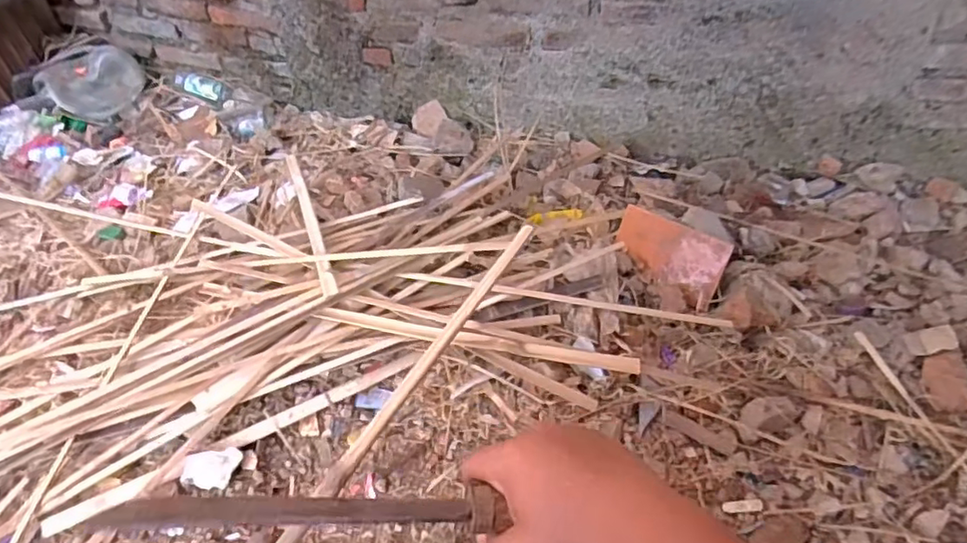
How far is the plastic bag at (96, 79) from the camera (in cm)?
152.0
